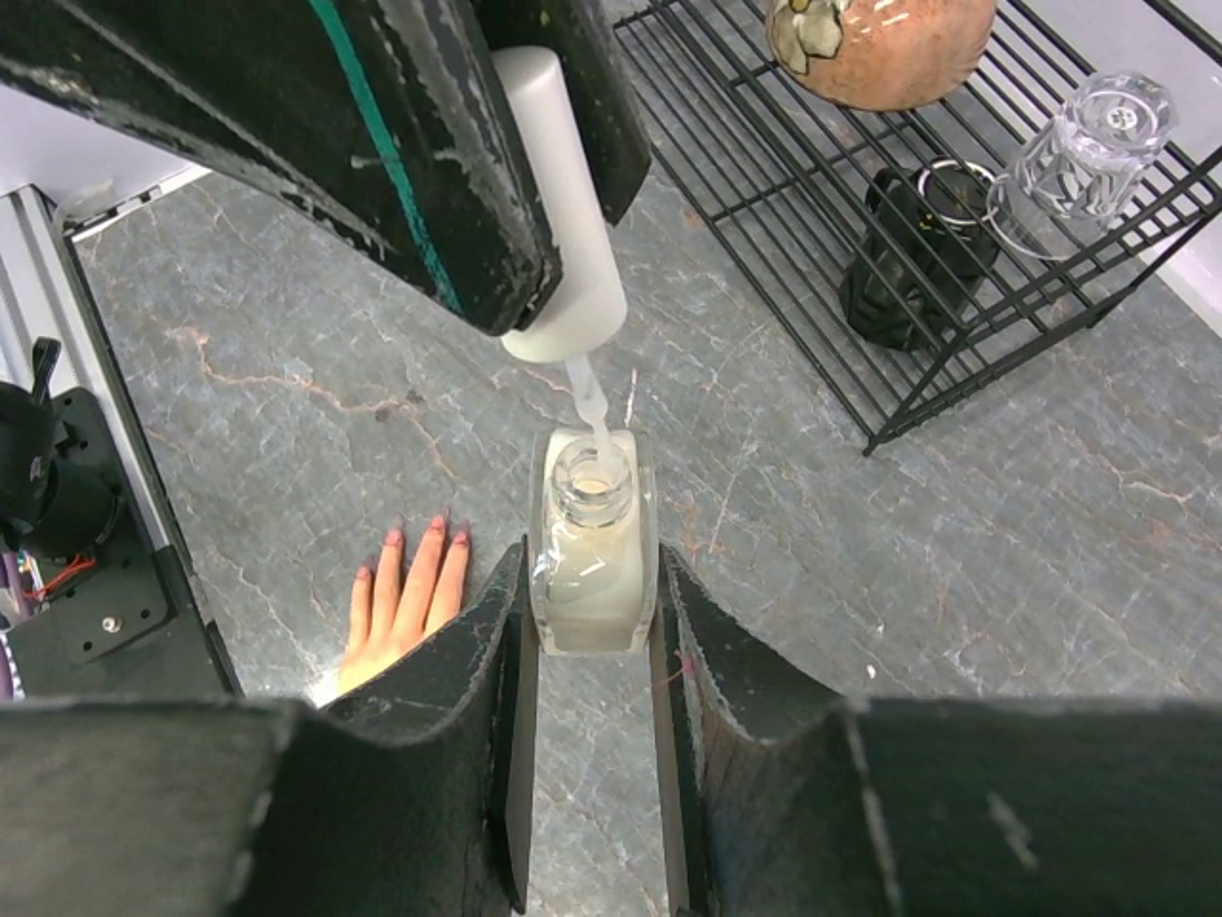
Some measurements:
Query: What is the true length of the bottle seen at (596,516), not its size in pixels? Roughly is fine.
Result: 4 cm.
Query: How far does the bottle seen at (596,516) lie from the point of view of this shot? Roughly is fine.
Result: 12 cm.
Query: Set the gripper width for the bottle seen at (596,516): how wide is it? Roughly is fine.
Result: 2 cm.
